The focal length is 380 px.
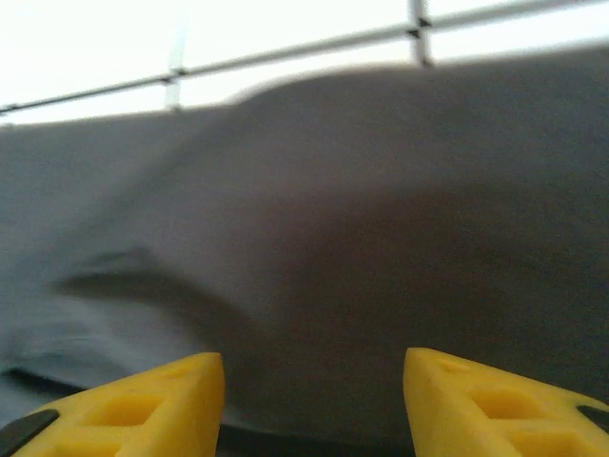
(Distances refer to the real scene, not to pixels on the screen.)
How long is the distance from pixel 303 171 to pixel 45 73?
0.494 feet

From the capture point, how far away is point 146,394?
70 mm

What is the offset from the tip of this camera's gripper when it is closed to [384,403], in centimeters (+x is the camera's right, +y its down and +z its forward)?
(2.1, 1.4, 1.3)

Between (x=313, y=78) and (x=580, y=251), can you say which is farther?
(x=313, y=78)

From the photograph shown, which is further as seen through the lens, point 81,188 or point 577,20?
point 81,188

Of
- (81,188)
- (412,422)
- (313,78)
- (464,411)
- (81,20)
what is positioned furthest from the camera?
(81,20)

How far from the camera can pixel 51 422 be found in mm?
61

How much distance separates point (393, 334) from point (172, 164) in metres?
0.104

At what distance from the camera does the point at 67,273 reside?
0.151 m

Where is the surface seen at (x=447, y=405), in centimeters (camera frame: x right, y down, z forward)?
(2.5, 3.0, 6.6)

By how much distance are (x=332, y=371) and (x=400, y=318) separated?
26mm

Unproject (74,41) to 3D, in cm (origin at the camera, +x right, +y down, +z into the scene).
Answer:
(-11.3, -9.4, 18.3)

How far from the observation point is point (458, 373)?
0.075 metres

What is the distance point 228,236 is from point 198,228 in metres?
0.013

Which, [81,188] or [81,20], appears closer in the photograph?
[81,188]

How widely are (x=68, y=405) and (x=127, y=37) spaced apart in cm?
16.6

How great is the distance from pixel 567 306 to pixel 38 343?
0.604 ft

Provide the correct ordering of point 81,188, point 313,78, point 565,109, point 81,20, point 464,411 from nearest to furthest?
1. point 464,411
2. point 565,109
3. point 313,78
4. point 81,188
5. point 81,20

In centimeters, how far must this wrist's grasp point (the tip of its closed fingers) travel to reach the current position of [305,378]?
2.3

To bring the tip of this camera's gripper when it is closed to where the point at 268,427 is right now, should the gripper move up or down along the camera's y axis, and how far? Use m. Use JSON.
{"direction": "down", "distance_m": 0.026}

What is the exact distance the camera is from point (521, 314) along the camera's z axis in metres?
0.101

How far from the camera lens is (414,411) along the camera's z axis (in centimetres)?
8.5

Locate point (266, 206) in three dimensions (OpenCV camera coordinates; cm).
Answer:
(-1.3, -0.9, 13.1)

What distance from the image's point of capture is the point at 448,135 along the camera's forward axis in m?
0.118

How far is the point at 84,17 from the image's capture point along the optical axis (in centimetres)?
18.5

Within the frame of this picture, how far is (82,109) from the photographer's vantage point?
0.560 ft

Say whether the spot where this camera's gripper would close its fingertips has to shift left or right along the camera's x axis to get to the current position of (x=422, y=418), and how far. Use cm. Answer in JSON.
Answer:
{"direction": "right", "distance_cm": 2.3}
